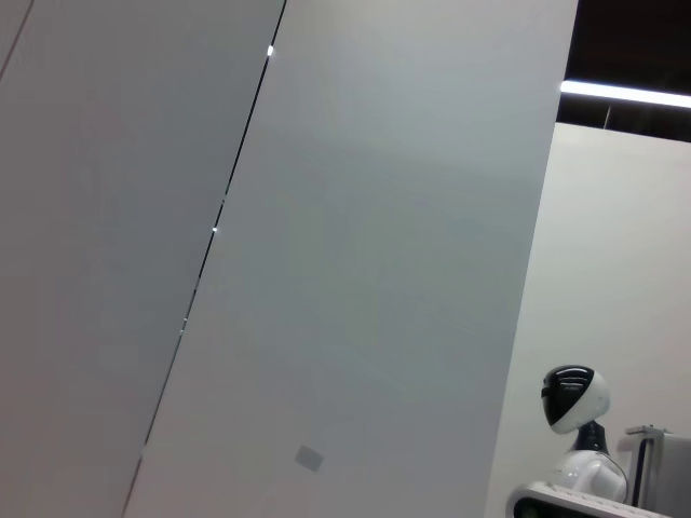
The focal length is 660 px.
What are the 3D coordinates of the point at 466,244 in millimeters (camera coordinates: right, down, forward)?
(163, -22, 832)

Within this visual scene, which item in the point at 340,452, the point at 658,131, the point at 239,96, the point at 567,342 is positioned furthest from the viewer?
the point at 658,131

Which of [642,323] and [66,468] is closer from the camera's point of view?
[66,468]

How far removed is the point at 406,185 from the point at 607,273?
1956 millimetres

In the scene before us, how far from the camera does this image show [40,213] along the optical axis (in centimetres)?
55.2

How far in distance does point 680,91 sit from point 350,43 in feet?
10.604

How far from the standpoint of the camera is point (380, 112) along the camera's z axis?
2.962 feet

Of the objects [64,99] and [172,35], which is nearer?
[64,99]

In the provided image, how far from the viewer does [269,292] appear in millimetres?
841

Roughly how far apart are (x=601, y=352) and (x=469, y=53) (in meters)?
1.854

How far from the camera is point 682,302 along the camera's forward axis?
98.68 inches

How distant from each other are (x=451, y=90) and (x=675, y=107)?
3.143 metres

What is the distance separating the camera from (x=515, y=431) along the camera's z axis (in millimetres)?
2408

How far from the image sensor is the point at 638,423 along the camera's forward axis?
2.387 meters

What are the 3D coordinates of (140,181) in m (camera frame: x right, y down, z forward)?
(-0.206, -0.084, 0.691)

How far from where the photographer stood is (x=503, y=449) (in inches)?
94.29

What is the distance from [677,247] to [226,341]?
2.275 m

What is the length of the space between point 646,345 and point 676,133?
5.051 feet

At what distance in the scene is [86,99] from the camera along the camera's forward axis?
0.583m

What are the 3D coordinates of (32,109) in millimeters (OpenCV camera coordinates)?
(-241, -120, 523)

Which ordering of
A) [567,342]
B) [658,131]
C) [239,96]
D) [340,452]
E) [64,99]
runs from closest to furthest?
1. [64,99]
2. [340,452]
3. [239,96]
4. [567,342]
5. [658,131]

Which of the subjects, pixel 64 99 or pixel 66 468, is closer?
pixel 64 99

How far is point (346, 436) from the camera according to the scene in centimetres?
77.9
